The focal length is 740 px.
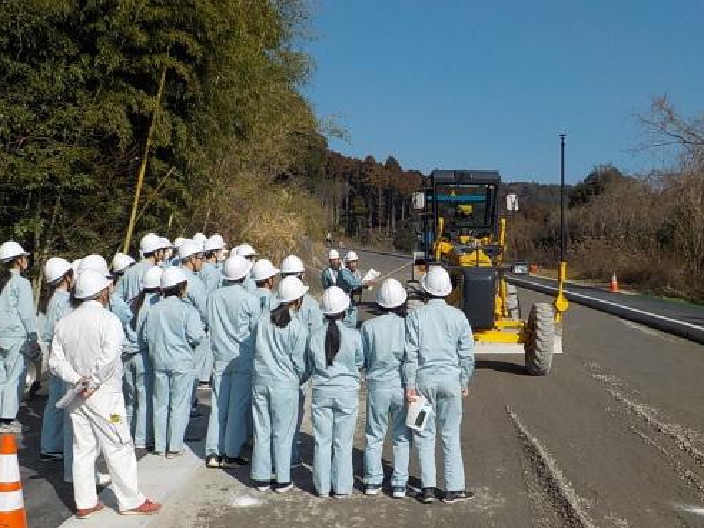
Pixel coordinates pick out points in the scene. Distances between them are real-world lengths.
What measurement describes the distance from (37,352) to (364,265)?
32.3 m

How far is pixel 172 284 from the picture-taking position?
608cm

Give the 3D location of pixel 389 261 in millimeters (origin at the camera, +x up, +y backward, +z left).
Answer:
(173, -44053, -2246)

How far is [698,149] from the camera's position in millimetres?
23843

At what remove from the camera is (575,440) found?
6958mm

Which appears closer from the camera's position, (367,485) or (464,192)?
(367,485)

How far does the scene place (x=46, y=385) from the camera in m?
9.52

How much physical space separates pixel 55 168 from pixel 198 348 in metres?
4.59

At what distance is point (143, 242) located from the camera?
8.57 meters

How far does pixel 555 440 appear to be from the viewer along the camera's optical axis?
274 inches

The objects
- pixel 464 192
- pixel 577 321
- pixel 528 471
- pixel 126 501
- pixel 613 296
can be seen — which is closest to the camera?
pixel 126 501

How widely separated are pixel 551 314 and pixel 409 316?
5149 millimetres

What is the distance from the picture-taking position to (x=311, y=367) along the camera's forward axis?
5.38 m

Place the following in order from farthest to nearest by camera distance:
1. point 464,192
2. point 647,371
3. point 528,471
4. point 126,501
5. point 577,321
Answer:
point 577,321 > point 464,192 > point 647,371 > point 528,471 > point 126,501

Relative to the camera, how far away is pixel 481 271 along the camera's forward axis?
10.4m

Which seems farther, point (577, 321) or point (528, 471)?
point (577, 321)

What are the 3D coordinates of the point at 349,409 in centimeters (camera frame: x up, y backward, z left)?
(-104, -526, 2)

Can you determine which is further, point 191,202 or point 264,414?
point 191,202

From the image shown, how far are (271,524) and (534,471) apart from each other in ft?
7.54

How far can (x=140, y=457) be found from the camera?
6139 millimetres

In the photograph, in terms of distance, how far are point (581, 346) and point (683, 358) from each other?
1.66m

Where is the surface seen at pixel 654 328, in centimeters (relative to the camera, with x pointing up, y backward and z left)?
(-139, -1620, -652)

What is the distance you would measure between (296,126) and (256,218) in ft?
14.9
